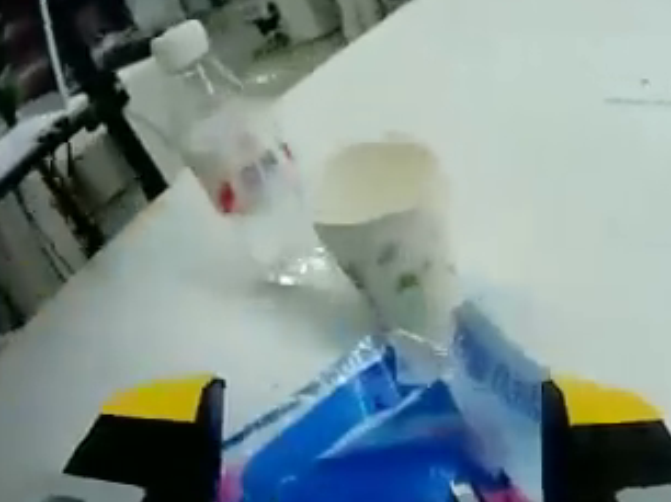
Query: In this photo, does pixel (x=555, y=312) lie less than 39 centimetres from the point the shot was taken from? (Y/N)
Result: Y
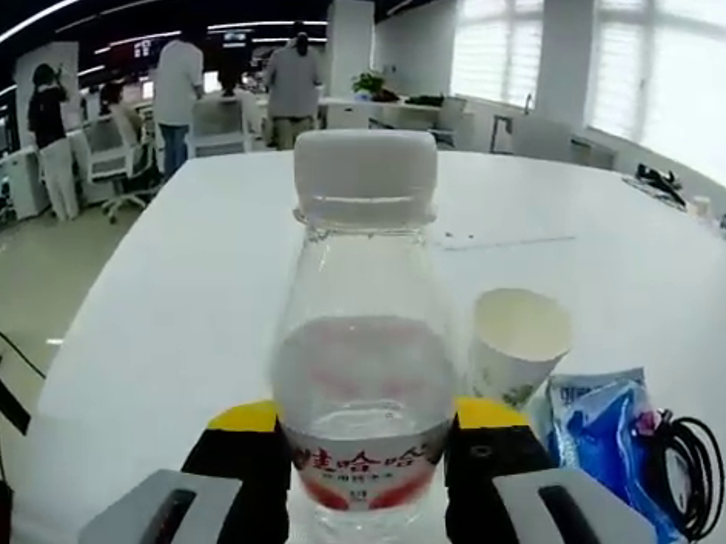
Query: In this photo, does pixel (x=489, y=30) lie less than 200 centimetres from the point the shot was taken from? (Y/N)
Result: N
